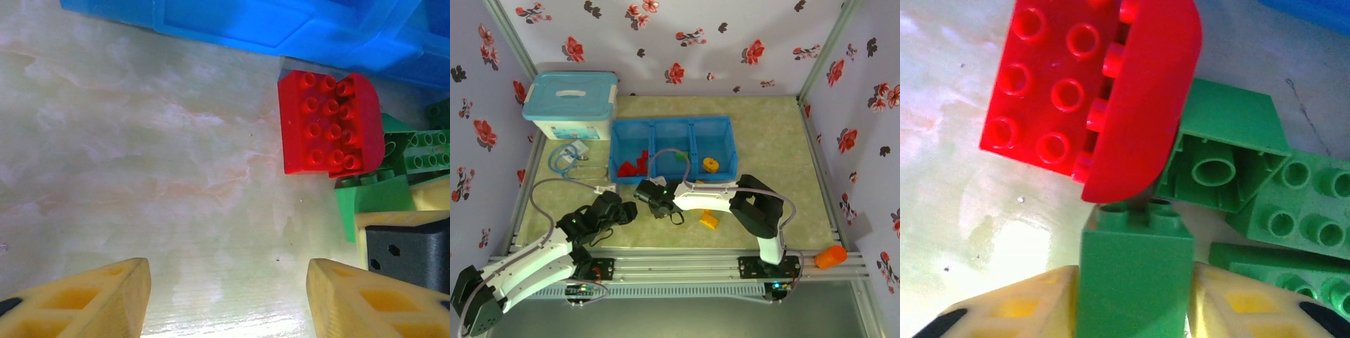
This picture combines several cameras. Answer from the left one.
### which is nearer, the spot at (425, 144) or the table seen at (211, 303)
The nearer one is the table seen at (211, 303).

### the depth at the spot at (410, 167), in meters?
About 0.197m.

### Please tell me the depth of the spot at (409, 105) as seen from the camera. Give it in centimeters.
I'd say 23.6cm.

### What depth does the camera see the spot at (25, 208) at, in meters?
Estimated at 0.127m.

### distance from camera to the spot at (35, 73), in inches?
About 5.4in.

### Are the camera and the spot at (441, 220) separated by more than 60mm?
Yes

